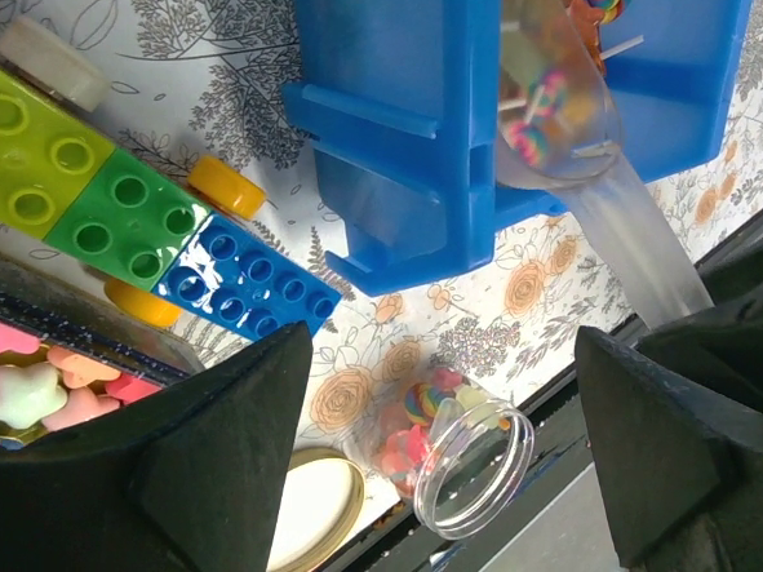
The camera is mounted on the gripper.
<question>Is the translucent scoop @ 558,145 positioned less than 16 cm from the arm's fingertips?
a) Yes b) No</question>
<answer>a</answer>
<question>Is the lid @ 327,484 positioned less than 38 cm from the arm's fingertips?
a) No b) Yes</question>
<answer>b</answer>
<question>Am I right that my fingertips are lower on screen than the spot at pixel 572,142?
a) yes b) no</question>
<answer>a</answer>
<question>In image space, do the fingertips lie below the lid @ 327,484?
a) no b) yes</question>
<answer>a</answer>
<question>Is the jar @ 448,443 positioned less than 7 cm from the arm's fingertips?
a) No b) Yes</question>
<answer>a</answer>
